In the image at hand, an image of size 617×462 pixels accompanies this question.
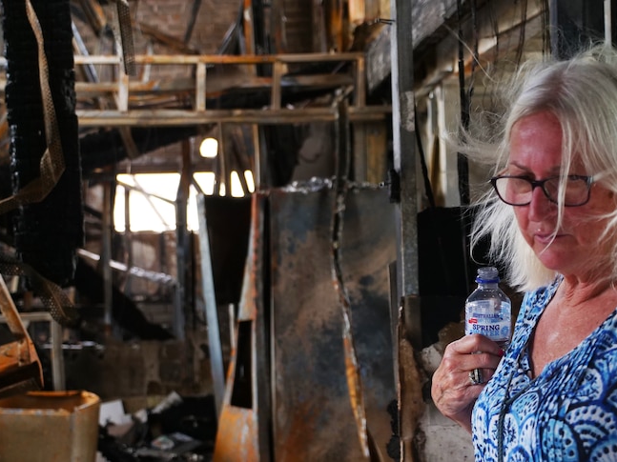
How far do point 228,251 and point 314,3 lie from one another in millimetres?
5669

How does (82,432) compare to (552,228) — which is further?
(82,432)

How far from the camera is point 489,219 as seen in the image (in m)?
1.83

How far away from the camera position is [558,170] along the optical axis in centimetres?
141

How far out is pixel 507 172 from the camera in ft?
4.97

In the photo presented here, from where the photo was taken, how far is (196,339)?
344 inches

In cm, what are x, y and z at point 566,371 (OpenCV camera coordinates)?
(45, 25, 138)

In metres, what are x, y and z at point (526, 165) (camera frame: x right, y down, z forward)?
(0.40, -0.12, 1.46)

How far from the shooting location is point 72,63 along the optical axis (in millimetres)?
3912

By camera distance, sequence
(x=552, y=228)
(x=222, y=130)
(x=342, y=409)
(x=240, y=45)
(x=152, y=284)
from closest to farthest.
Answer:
1. (x=552, y=228)
2. (x=342, y=409)
3. (x=222, y=130)
4. (x=240, y=45)
5. (x=152, y=284)

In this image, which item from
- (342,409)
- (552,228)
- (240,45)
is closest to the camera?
(552,228)

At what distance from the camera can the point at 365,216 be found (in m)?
4.96

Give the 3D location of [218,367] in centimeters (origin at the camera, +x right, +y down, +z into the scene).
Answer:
(-67, 103, 607)

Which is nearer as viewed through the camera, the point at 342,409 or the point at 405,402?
the point at 405,402

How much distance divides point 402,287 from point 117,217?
9953mm

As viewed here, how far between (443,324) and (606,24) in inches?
46.0

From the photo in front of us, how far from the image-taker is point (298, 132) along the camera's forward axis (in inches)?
310

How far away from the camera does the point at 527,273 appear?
1.75 meters

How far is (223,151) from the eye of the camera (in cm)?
709

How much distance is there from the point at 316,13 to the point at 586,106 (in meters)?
8.81

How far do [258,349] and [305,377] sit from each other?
0.34 m

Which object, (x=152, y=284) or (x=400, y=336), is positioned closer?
(x=400, y=336)

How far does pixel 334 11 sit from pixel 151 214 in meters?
5.44
